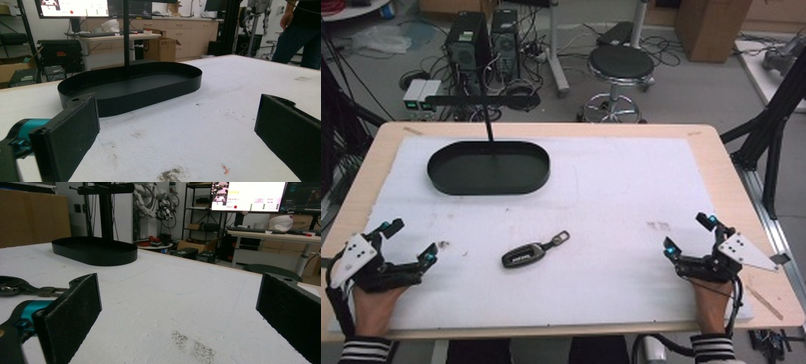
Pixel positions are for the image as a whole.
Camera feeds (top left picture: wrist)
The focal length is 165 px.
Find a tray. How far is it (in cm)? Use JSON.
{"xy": [130, 86], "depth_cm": 36.3}
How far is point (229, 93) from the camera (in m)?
0.341
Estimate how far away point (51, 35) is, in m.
2.584
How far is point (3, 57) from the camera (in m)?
1.990
